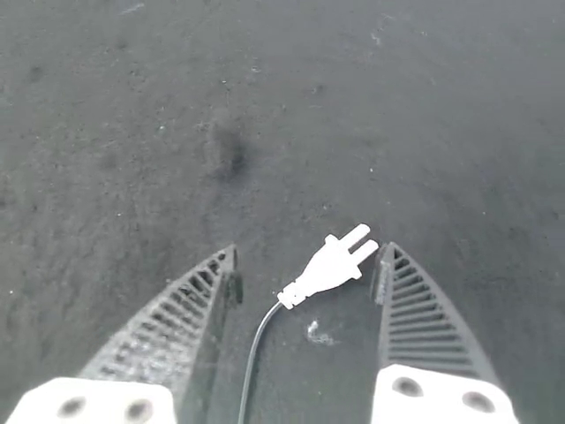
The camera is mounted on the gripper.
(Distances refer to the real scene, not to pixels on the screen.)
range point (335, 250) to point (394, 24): 15 cm.
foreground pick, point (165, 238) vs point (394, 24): Point (165, 238).
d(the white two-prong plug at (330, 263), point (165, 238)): 9 cm.
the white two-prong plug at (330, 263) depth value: 19 cm.
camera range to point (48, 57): 26 cm.
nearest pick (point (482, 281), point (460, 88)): Point (482, 281).
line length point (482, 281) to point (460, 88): 11 cm.
